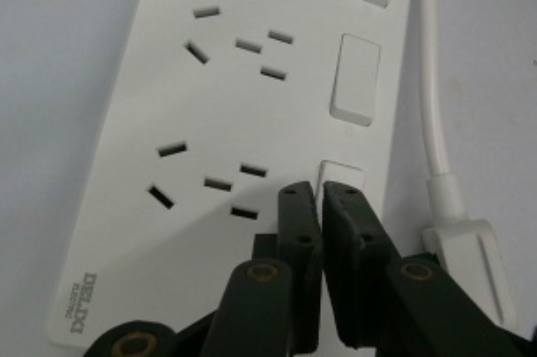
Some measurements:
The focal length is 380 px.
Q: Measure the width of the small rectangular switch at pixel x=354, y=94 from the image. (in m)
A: 0.013m.
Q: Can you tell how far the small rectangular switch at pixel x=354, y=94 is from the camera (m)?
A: 0.121m.
